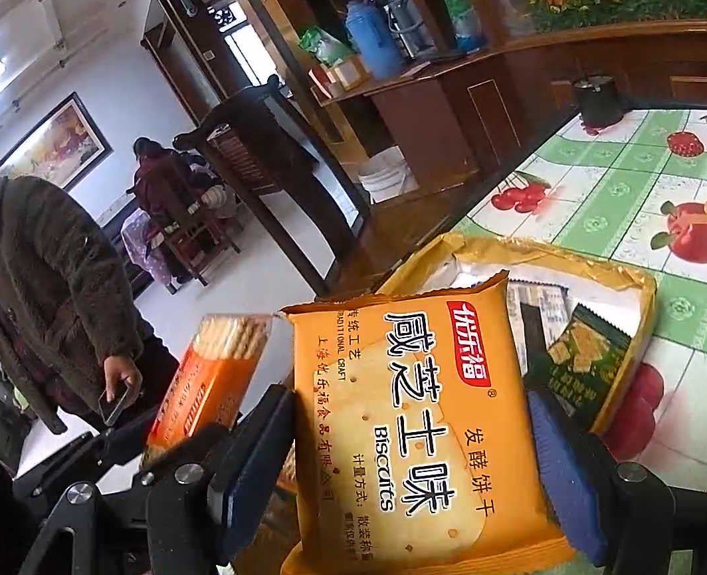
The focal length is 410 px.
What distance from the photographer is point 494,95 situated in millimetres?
1240

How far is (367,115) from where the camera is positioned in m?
1.990

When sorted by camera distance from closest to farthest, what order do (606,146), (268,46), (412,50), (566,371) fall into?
(566,371) → (606,146) → (412,50) → (268,46)

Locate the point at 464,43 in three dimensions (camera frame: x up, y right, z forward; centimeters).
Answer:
(87.2, 37.0, 123.2)

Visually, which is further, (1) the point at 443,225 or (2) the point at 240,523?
(1) the point at 443,225

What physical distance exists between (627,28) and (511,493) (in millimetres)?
1202

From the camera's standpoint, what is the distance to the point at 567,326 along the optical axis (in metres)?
0.219

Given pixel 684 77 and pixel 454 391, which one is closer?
pixel 454 391

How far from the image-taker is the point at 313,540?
0.091 m

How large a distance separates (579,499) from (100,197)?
5.115 m

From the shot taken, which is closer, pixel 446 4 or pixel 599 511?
pixel 599 511

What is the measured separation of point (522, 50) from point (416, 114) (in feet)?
1.622

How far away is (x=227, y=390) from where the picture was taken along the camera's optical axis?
0.616 ft

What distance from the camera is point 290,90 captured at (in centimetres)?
210.3

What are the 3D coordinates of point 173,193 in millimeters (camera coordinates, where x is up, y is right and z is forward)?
(695, -1379, 2841)

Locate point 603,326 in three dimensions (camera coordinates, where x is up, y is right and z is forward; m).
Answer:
(-0.024, 0.151, 0.215)

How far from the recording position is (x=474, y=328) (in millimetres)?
120

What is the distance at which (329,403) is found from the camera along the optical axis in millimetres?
113

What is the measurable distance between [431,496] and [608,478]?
43 mm

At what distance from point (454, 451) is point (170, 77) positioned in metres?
5.061

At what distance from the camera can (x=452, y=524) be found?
0.086 metres

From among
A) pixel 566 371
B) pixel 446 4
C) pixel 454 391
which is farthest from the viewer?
pixel 446 4

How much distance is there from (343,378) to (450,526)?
52 mm
